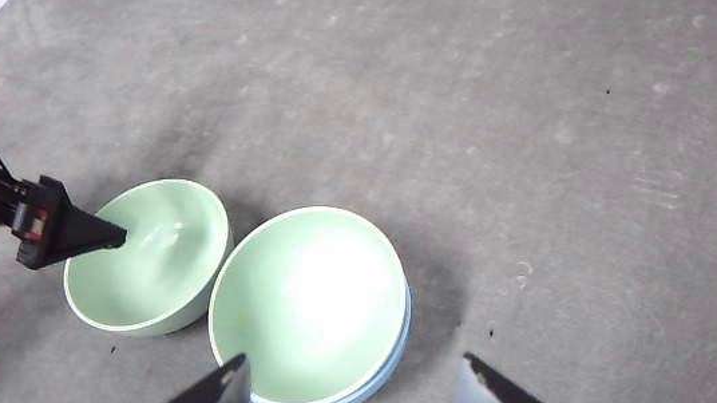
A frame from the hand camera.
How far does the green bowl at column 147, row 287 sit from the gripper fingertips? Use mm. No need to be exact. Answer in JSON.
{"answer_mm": 404}

